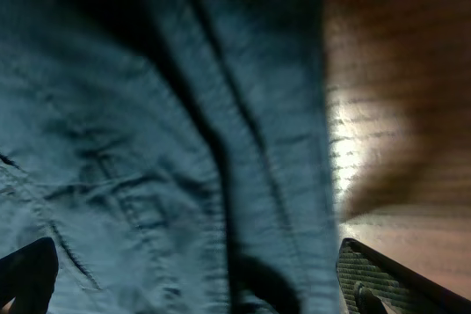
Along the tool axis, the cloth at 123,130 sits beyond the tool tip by 3.8 cm.
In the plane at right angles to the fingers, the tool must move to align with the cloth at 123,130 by 2.9 cm to the left and 3.3 cm up.
